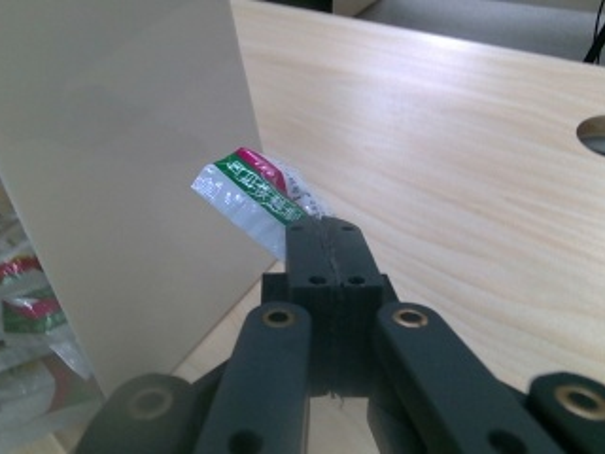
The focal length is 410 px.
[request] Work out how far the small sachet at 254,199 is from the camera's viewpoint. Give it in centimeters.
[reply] Maybe 12.2cm.
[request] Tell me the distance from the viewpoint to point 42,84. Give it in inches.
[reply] 4.2in from the camera.
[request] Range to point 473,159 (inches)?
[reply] I'd say 11.3in.
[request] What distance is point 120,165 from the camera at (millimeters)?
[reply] That's 134mm.
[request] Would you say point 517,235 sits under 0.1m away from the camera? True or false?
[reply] false
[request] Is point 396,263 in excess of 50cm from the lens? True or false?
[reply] false
